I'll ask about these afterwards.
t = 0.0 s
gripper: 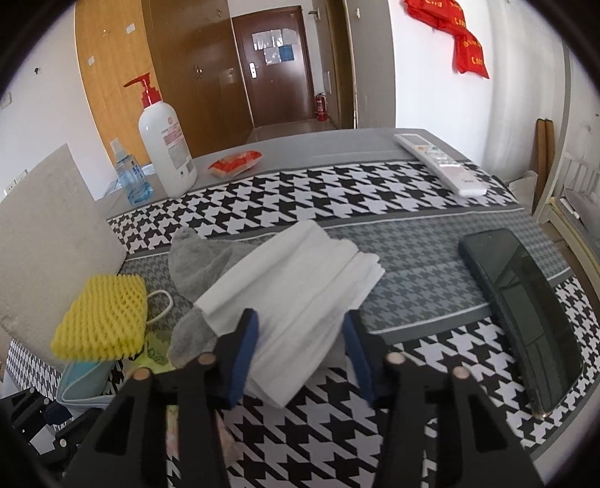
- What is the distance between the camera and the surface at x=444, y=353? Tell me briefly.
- 11.2 centimeters or so.
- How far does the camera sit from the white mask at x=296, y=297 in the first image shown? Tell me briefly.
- The camera is 12.7 centimeters from the white mask at x=296, y=297 in the first image shown.
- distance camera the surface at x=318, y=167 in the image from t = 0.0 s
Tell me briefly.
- The camera is 29.2 centimeters from the surface at x=318, y=167 in the image from t = 0.0 s.
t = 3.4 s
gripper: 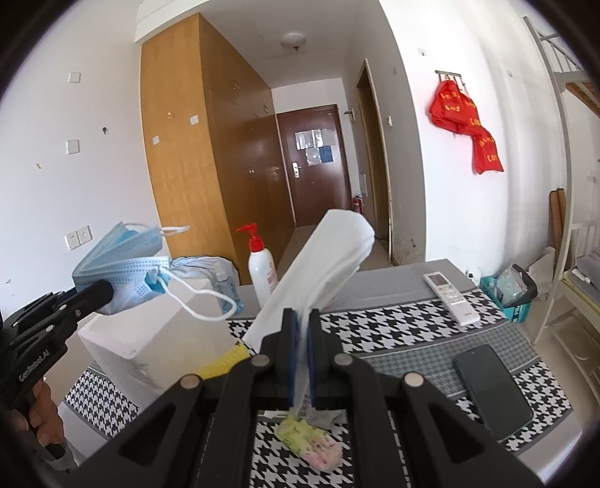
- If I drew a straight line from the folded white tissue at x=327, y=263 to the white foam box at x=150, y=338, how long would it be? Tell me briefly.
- They're about 20.0 centimeters apart.
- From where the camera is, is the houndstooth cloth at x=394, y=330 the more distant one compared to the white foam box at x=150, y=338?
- Yes.
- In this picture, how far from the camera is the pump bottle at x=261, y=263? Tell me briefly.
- I'd estimate 43.0 centimeters.
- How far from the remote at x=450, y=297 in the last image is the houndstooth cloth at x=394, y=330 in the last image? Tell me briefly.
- About 14.2 centimeters, straight-line.
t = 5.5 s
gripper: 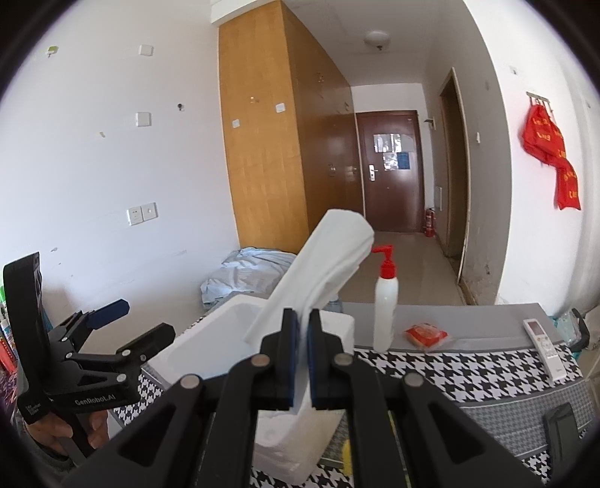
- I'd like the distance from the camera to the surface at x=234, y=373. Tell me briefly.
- That's 7.1 centimeters.
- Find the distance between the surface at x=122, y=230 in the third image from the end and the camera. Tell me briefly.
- I'd say 27.5 centimeters.
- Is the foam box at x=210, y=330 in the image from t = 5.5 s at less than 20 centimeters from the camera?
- No.
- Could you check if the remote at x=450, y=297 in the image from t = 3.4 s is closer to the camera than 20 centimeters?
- No.
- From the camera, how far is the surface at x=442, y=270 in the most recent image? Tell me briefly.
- It's about 216.4 centimeters away.
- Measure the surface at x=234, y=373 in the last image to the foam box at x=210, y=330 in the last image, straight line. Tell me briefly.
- ~22.0 centimeters
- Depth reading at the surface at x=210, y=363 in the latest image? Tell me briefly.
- 25.8 centimeters, roughly.
